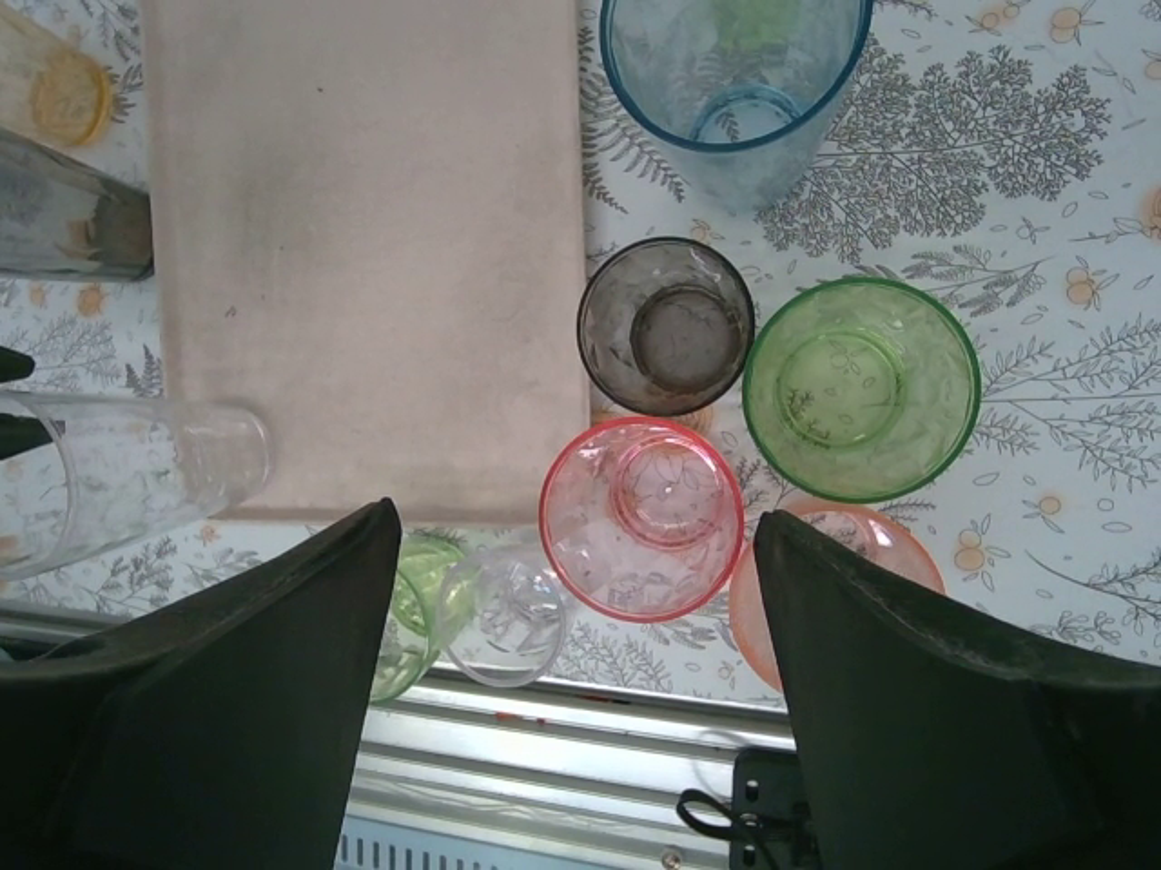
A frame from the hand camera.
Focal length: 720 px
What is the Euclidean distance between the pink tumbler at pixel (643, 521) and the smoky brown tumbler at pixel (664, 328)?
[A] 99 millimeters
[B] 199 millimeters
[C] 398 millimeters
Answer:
[A]
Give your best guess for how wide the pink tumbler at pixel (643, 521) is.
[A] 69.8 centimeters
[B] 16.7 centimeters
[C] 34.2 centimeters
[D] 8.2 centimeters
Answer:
[D]
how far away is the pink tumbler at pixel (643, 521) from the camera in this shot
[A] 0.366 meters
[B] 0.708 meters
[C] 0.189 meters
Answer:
[A]
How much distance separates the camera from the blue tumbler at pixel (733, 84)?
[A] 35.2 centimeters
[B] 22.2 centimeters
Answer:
[A]
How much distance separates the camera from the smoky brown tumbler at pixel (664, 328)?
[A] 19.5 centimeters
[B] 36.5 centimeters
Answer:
[B]
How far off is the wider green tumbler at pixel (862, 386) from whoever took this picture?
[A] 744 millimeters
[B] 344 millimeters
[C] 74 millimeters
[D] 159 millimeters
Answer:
[B]
